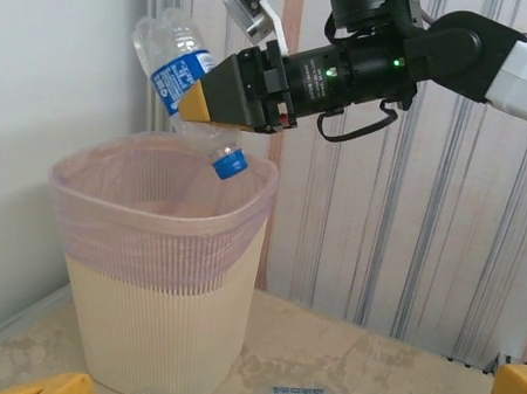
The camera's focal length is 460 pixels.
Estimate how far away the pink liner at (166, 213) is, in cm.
51.0
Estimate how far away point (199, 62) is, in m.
0.41
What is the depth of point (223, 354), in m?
0.63
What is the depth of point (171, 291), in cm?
51.7
